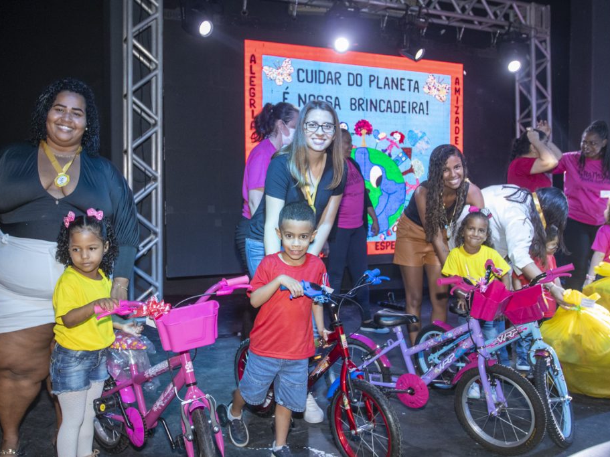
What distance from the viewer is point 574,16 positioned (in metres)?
7.63

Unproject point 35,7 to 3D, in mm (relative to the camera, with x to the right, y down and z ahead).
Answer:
(-2935, -2404, 6206)

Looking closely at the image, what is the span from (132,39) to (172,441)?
4578 mm

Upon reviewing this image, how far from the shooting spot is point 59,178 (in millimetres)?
2461

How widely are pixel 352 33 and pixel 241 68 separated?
1435 mm

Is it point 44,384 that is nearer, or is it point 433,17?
point 44,384

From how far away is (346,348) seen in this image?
2623mm

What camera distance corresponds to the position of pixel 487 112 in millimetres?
8216

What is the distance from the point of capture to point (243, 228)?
360 centimetres

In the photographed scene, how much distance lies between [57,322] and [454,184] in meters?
2.51

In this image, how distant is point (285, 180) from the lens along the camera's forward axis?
289cm

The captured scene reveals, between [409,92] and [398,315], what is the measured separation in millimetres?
5201

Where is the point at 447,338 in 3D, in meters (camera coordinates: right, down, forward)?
(0.82, 0.64, 3.30)

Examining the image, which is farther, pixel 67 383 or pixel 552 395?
pixel 552 395

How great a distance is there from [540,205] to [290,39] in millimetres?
4139

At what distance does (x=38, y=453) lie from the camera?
9.55ft

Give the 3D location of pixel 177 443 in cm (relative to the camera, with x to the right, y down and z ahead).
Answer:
(-53, 89, 236)

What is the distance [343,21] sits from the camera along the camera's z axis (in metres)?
6.76

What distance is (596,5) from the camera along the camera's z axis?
7370 millimetres

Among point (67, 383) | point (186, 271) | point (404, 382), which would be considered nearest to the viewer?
point (67, 383)

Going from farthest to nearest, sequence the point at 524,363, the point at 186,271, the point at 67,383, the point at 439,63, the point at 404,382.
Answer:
the point at 439,63, the point at 186,271, the point at 524,363, the point at 404,382, the point at 67,383

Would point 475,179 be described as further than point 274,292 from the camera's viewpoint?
Yes

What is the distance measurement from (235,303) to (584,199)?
4.01 meters
